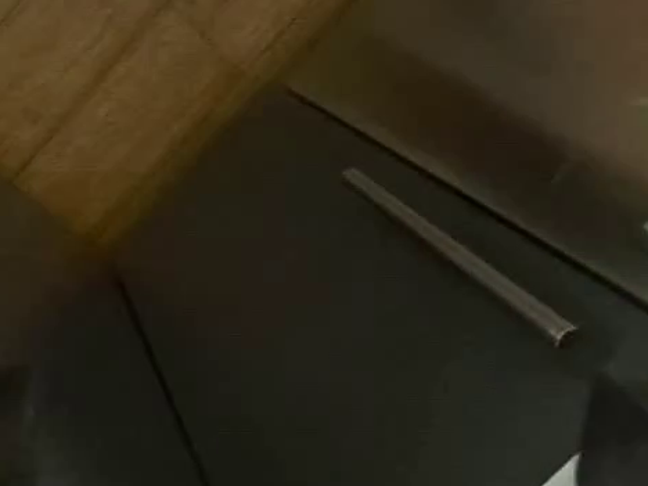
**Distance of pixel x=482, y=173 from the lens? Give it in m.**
0.761 metres

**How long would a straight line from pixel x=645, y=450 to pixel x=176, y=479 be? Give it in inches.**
23.4 inches

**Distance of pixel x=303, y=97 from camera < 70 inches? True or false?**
True

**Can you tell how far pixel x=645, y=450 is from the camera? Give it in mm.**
153 millimetres

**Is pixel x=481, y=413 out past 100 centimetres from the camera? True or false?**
False

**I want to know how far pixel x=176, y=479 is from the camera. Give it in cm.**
71.2 centimetres

